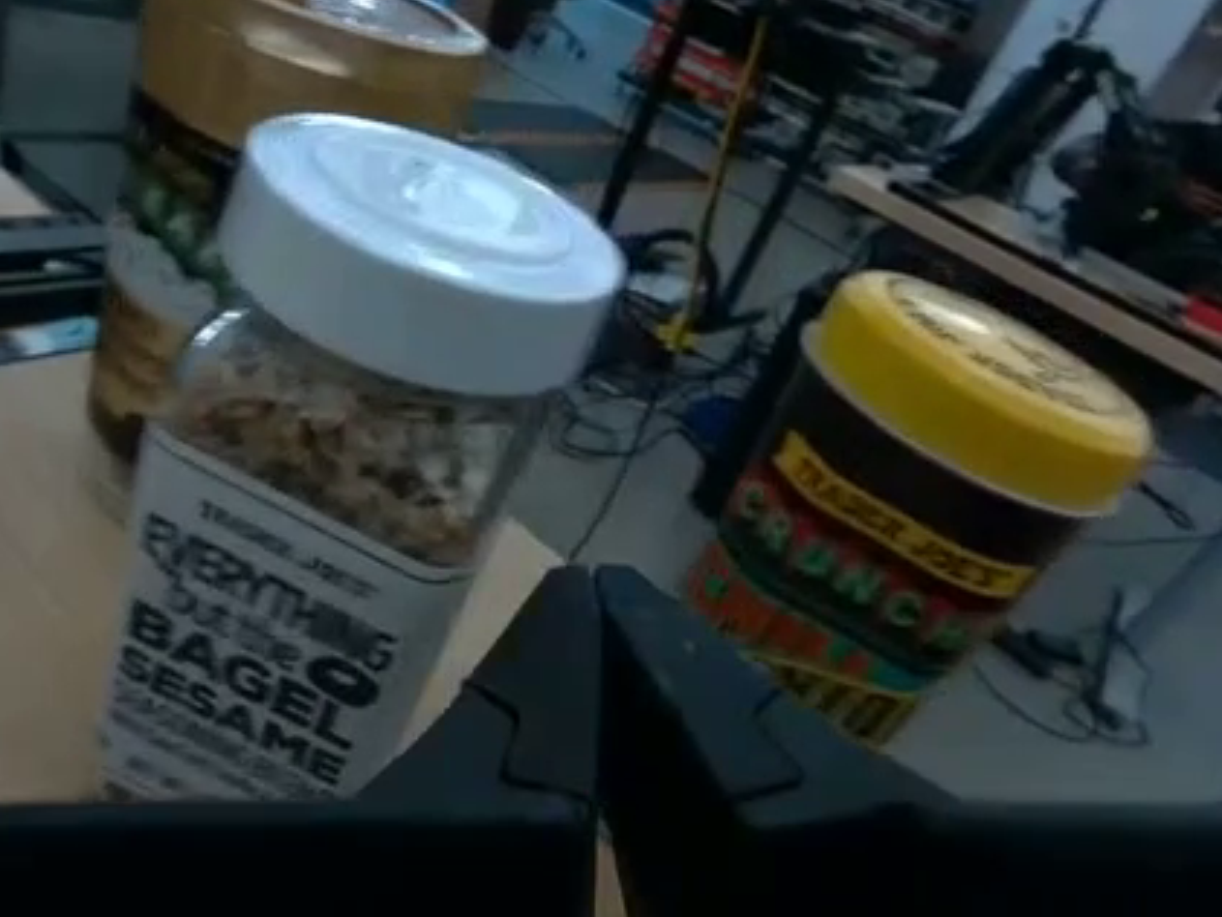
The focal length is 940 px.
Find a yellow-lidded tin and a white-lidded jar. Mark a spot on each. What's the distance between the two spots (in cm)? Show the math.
Yellow-lidded tin: at (956, 442), depth ≈ 12.1 cm
White-lidded jar: at (338, 442), depth ≈ 10.4 cm
Difference across the image ≈ 7.7 cm
Depth difference = 12.1 − 10.4 = 1.7 cm
Distance = √(difference across the image² + depth difference²) = √(7.7² + 1.7²) = 7.9 cm
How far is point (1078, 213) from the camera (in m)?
2.113
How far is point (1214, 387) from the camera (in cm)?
176.8
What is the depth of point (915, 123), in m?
3.632
